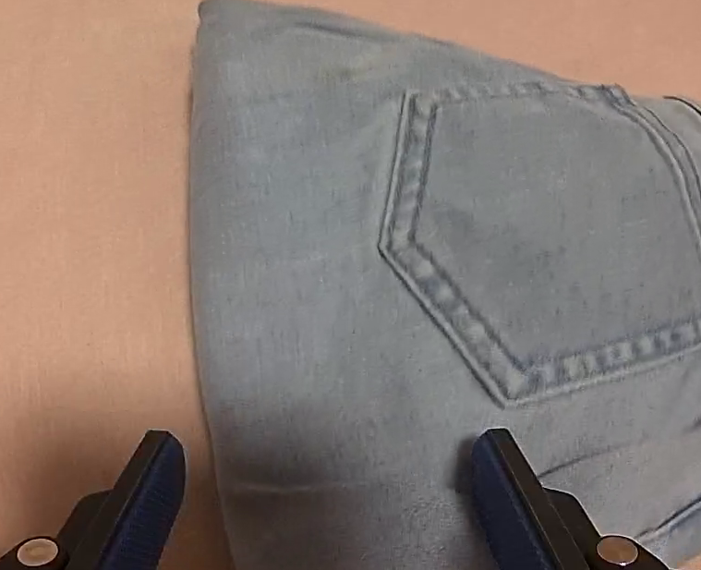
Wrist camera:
<question>Which is farther out, the point at (347, 405) or the point at (576, 539)?</question>
<answer>The point at (347, 405) lies farther out.</answer>
<question>Tell me the distance from the viewpoint to the point at (362, 400). (Unit: centimeters) A rough figure will do.</question>
<answer>13 cm from the camera.</answer>
<question>What is the distance between the point at (362, 400) and the point at (549, 443), measured point to point? (Unit: centimeters) A rough figure will do.</question>
<answer>Around 5 cm.</answer>
<question>What depth does the camera see the point at (442, 312) at? (Unit: centimeters) A rough figure will do.</question>
<answer>Its depth is about 14 cm.</answer>
